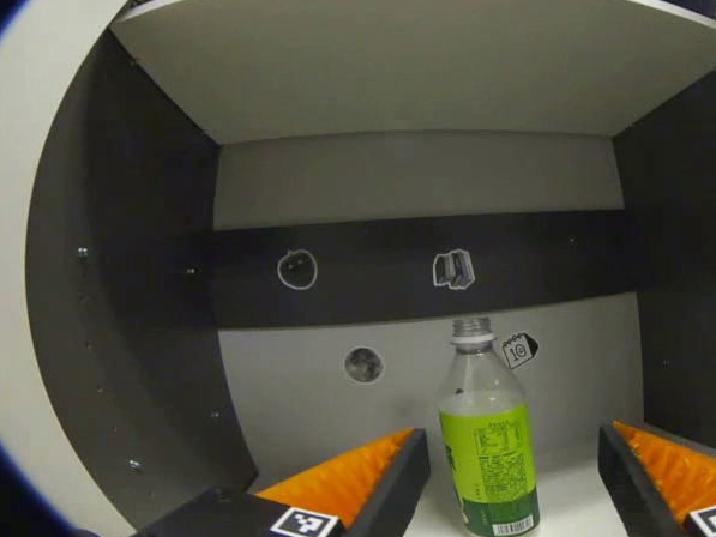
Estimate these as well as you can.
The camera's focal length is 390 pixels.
Q: Give me the range from the camera to point (x=229, y=215). Measure in centimeters.
A: The depth is 43.1 centimetres.
Q: Range to point (x=268, y=273) (centimeters)?
A: 41.9 centimetres or so.
Q: Please tell me whether point (x=223, y=366) or point (x=673, y=109) is farther from the camera.
A: My answer is point (x=223, y=366).
Q: how far point (x=401, y=183) from point (x=594, y=284)
Measure in centimeters.
A: Around 25.7 centimetres.
Q: How far away from the viewer does point (x=594, y=284) sit (centimeters)?
A: Approximately 37.4 centimetres.
Q: distance from camera to point (x=401, y=183) (centimeters)?
A: Roughly 41.1 centimetres.
